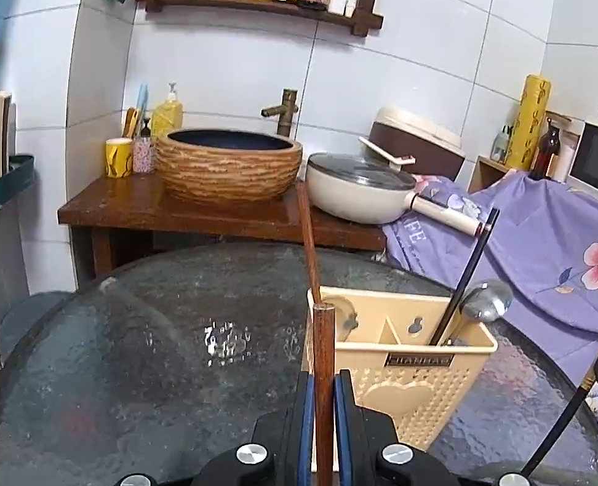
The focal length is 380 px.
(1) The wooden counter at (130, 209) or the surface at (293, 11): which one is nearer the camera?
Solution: the wooden counter at (130, 209)
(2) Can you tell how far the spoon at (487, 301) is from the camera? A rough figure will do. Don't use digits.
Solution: twenty-nine centimetres
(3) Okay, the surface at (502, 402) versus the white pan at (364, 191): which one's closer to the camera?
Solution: the surface at (502, 402)
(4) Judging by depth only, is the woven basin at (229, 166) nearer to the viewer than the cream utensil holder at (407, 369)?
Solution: nope
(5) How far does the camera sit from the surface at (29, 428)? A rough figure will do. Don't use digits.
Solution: twenty-seven centimetres
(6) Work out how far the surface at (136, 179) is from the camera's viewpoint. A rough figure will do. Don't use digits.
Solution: one hundred two centimetres
